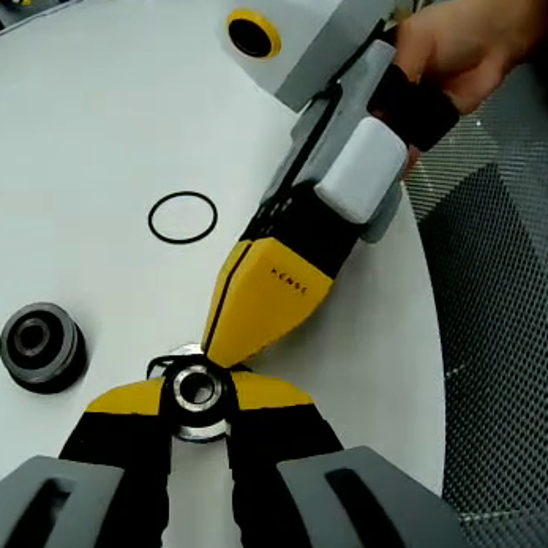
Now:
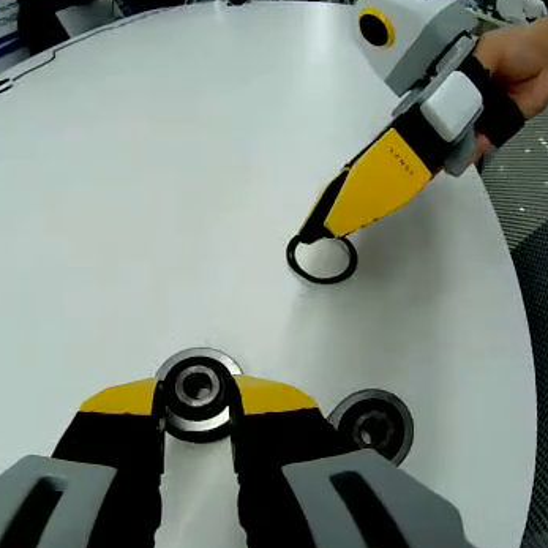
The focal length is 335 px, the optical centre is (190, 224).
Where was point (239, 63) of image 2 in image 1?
[150, 41]
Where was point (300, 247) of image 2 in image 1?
[160, 207]
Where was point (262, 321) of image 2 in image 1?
[111, 279]
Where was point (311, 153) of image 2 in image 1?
[194, 119]
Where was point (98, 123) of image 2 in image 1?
[7, 110]
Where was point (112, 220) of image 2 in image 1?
[0, 197]
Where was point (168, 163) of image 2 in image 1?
[56, 140]
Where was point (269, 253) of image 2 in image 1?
[128, 215]
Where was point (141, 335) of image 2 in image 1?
[7, 297]
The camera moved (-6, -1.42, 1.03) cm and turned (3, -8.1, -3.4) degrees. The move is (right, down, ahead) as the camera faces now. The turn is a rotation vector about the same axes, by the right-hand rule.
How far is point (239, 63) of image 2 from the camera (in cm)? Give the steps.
Same point in image 1: (150, 41)
Lens distortion: too large to triangulate
Depth ~ 51.4 cm
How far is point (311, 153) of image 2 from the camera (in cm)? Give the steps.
Same point in image 1: (194, 119)
Lens distortion: too large to triangulate
Depth ~ 28.6 cm
